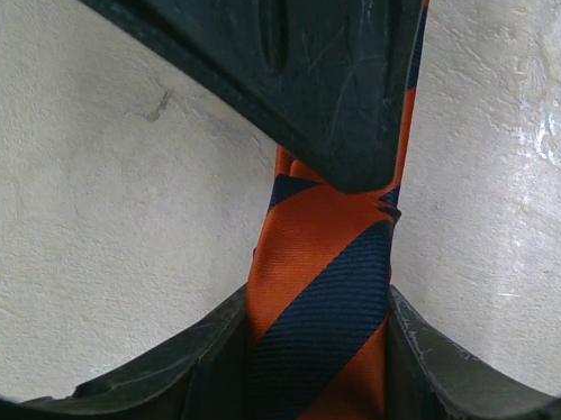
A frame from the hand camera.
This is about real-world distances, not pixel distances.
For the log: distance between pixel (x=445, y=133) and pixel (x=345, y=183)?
7.6 cm.

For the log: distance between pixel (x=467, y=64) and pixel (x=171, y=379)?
13.2 cm.

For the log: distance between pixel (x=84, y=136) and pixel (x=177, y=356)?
10.3 cm.

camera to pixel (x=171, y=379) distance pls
7.9 cm.

